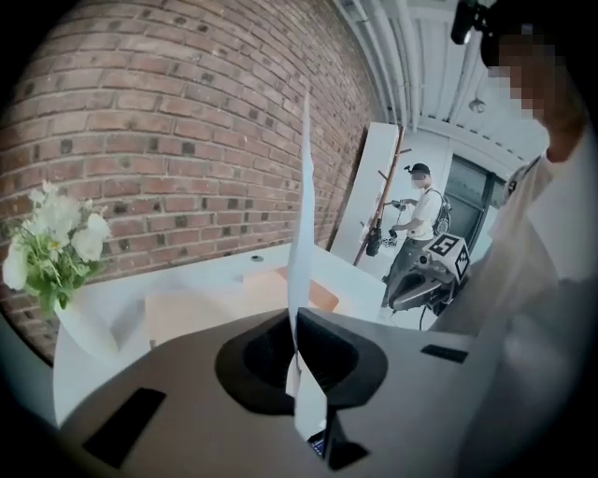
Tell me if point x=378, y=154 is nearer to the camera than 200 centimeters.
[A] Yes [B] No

[A] Yes

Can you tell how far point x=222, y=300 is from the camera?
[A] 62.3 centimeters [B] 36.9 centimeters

[B] 36.9 centimeters

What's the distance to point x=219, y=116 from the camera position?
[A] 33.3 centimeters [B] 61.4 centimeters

[A] 33.3 centimeters

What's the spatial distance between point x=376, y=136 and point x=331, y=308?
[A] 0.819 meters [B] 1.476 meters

[B] 1.476 meters

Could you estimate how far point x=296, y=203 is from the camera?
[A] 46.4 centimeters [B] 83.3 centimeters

[B] 83.3 centimeters

